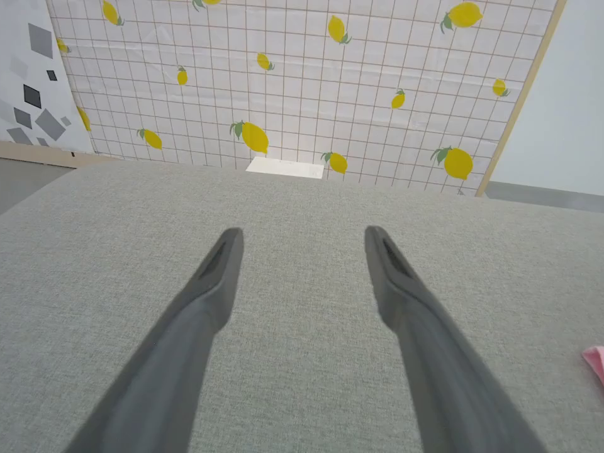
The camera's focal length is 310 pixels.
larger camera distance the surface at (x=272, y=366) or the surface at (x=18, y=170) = the surface at (x=18, y=170)
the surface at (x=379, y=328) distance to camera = 22.4 centimeters
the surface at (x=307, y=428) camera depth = 17.2 centimeters
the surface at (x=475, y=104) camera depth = 72.8 centimeters
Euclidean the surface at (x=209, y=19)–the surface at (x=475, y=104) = 65.4 centimeters
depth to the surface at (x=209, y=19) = 69.4 centimeters
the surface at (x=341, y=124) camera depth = 80.2 centimeters
